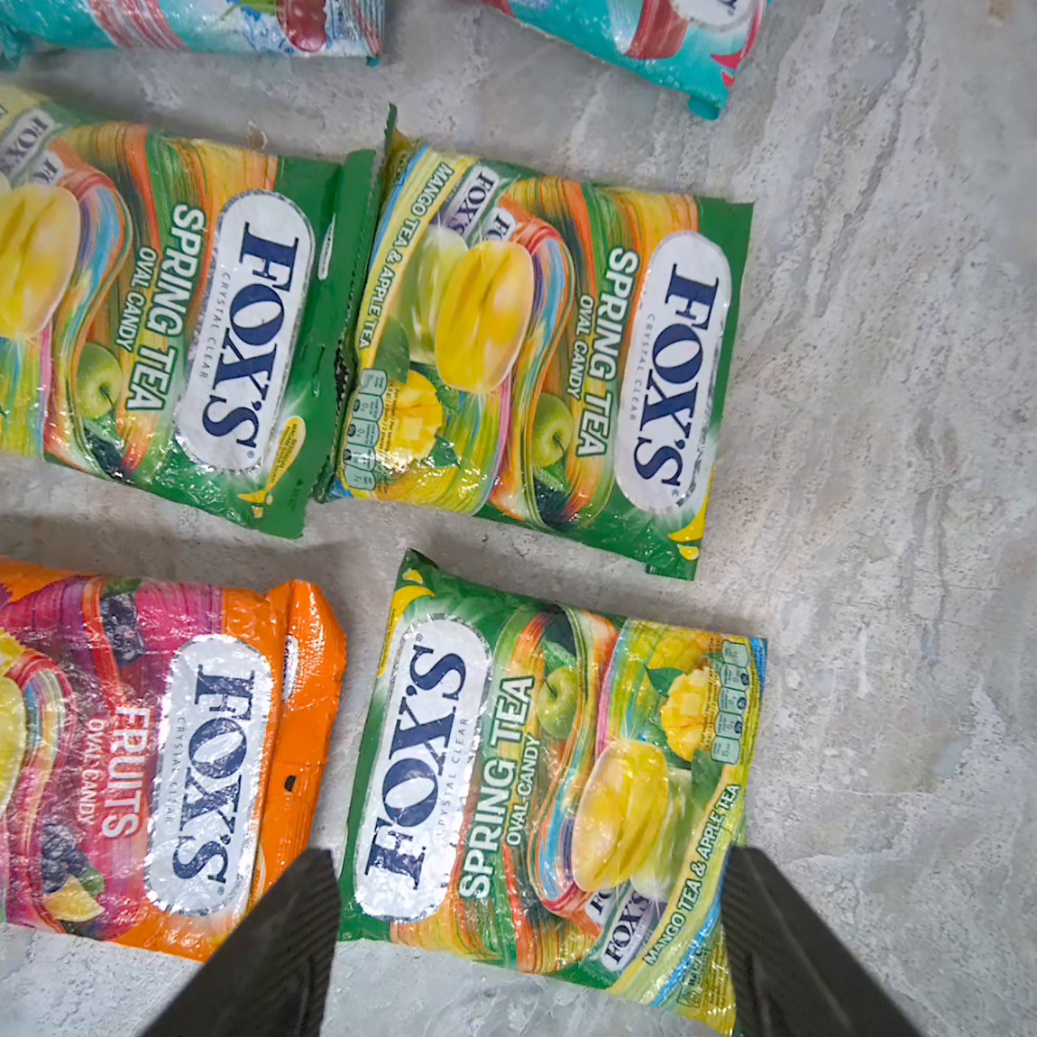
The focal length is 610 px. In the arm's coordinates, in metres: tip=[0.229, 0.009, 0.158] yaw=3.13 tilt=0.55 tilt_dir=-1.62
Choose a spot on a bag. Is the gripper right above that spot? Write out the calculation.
Bag: at (559, 730)
Spot straight below the gripper: (510, 719)
Error right in the picture ≈ 0.018 m
Error up in the picture ≈ -0.004 m
Picture right, in the arm's axes = (cos(yaw), sin(yaw)) = (cos(3.13), sin(3.13)) = (-1.000, 0.012)
Picture up, in the arm's axes = (-sin(yaw), cos(yaw)) = (-0.012, -1.000)
Move = error right × picture right + error up × picture up = 0.018 × (-1.000, 0.012) + (-0.004) × (-0.012, -1.000) = (-0.018, 0.004) m
Target = tip + move = (0.229, 0.009) + (-0.018, 0.004) = (0.211, 0.013) m
Distance to move = √((-0.018)² + 0.004²) = 0.018 m
Lined up (within 0.02 m)? 0.018 < 0.02, so yes
